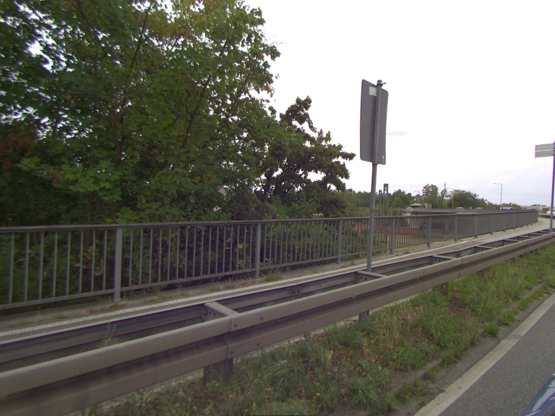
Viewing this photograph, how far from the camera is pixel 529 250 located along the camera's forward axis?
7885mm

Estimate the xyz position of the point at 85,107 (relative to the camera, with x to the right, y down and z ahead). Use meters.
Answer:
(-3.67, -1.85, 6.68)

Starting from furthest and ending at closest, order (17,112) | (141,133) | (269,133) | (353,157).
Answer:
(353,157) → (17,112) → (269,133) → (141,133)

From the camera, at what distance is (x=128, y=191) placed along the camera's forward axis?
739cm

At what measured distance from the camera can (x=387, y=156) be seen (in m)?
4.26

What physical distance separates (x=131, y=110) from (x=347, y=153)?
706 cm

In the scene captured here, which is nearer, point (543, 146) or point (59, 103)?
point (59, 103)

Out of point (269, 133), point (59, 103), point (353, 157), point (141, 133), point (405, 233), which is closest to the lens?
point (141, 133)

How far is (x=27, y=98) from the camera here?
6.60 m

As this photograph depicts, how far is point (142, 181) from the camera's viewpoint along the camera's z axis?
655 centimetres

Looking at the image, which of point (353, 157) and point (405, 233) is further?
point (353, 157)

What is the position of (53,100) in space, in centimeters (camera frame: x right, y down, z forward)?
(-432, -200, 678)

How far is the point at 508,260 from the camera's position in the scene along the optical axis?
22.7 feet

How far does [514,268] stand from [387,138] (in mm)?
4756

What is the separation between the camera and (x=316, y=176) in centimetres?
1376

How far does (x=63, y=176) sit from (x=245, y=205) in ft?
15.9

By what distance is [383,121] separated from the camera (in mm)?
4229

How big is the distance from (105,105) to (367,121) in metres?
4.98

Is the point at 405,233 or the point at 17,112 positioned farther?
the point at 405,233

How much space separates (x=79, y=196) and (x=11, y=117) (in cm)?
398

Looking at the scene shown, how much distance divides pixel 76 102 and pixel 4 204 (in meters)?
3.08

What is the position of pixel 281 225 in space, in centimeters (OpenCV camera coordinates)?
(9, 38, 803)

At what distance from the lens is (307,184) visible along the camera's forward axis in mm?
12067
